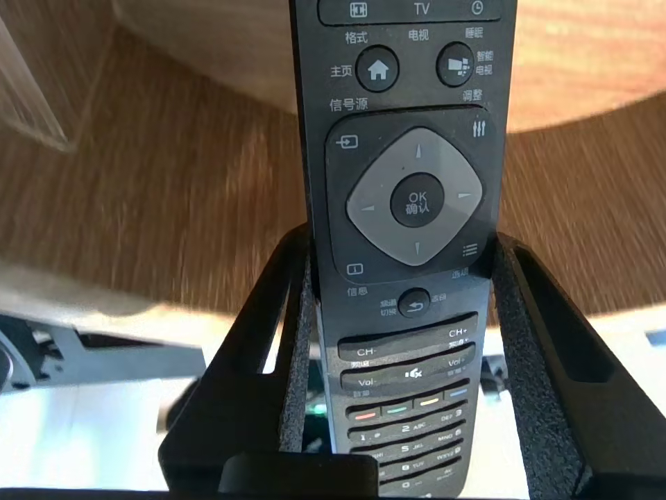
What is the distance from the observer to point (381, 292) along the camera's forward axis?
12.6cm

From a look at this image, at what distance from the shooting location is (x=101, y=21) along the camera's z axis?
0.161 metres

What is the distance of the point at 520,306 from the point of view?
10.1 cm

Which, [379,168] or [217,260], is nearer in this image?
[379,168]

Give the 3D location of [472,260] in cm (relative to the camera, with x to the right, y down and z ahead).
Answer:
(4.1, 0.3, 12.7)

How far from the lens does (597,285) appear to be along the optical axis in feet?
0.545

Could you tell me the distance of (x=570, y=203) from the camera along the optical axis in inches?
7.37

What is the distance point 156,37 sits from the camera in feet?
0.583

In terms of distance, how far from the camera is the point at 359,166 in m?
0.111

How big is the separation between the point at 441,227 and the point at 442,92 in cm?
3.5

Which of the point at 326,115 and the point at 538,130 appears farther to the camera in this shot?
the point at 538,130

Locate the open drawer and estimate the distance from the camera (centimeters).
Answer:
(167, 194), 15.5 centimeters

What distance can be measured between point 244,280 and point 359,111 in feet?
0.245

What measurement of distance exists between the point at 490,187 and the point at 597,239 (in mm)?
88

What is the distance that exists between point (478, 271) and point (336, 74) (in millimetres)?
68

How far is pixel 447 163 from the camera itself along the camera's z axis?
4.47 inches

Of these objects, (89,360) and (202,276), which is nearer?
(202,276)

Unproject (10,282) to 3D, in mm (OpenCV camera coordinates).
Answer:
(-77, 8, 114)
